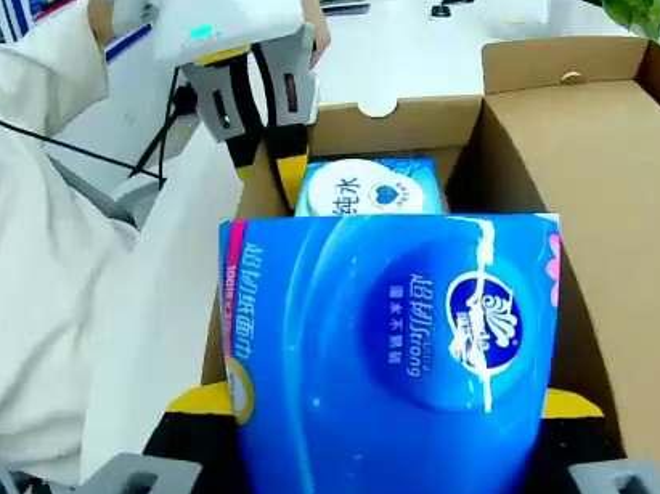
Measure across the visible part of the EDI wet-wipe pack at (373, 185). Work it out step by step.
True size ≈ 9.0 cm
Edges: (301, 188), (438, 184)
Size in the image = sqrt((438 - 301)^2 + (188 - 184)^2) = 137 px
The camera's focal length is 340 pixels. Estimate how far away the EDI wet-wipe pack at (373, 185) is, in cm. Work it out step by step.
Distance = focal length * true size / size in the image = 340 * 9.0 / 137 = 22.3 cm
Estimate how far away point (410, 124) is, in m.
0.233
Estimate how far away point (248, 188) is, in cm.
17.9
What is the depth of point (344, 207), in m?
0.202
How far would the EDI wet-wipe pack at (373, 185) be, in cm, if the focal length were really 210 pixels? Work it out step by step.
Distance = focal length * true size / size in the image = 210 * 9.0 / 137 = 13.8 cm
